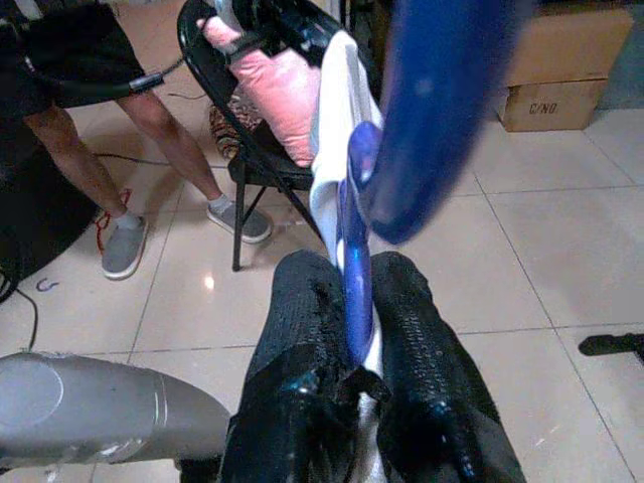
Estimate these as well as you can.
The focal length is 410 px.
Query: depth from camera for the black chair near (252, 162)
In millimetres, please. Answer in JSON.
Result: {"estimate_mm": 964}
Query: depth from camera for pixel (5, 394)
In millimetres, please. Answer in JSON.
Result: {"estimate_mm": 294}
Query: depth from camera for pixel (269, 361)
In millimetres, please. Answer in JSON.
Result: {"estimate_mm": 63}
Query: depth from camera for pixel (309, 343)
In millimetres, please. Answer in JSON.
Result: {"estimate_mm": 63}
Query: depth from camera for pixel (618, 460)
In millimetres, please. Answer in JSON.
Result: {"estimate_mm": 821}
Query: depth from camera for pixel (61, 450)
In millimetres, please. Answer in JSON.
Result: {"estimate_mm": 325}
